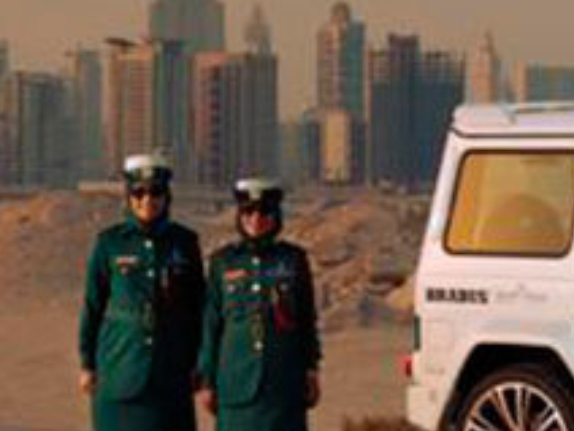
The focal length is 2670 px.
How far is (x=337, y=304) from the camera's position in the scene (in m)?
49.5

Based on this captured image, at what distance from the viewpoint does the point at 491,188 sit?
15.8m

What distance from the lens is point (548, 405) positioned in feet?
49.8

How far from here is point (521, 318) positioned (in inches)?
602

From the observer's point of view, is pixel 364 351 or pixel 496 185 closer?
pixel 496 185

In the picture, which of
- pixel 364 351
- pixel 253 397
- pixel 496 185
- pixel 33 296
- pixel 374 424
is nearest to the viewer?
pixel 253 397

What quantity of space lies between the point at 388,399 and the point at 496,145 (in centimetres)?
1670

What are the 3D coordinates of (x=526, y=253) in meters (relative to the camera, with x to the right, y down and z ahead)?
(1.38, 0.22, 15.43)

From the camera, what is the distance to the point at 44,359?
42.8m

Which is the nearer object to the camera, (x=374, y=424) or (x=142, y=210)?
(x=142, y=210)

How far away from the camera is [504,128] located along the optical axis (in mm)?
15733

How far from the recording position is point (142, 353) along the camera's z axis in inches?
523

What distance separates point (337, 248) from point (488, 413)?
54.4 m

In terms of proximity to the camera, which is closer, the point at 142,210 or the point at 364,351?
the point at 142,210

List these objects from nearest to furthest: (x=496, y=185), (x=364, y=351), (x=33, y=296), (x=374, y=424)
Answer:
1. (x=496, y=185)
2. (x=374, y=424)
3. (x=364, y=351)
4. (x=33, y=296)

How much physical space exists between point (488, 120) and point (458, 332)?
1.29m

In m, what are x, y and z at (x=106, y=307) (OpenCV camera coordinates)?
(-0.89, 0.46, 13.50)

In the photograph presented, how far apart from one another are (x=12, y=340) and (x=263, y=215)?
35.8 meters

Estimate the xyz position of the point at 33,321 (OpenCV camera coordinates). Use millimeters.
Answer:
(-5079, 2126, 54611)

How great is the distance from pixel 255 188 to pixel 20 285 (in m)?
49.1

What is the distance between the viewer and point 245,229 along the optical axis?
13431mm

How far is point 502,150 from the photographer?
15.7m

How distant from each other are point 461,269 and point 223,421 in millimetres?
2840
